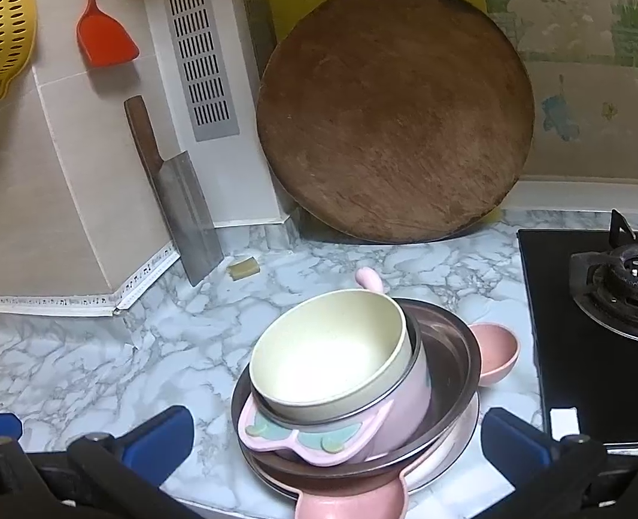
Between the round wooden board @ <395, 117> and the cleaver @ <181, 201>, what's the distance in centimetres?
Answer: 33.9 centimetres
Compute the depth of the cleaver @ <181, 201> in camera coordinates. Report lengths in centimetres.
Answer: 66.4 centimetres
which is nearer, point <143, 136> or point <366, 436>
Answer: Point <366, 436>
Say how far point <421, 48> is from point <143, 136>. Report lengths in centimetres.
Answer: 39.4 centimetres
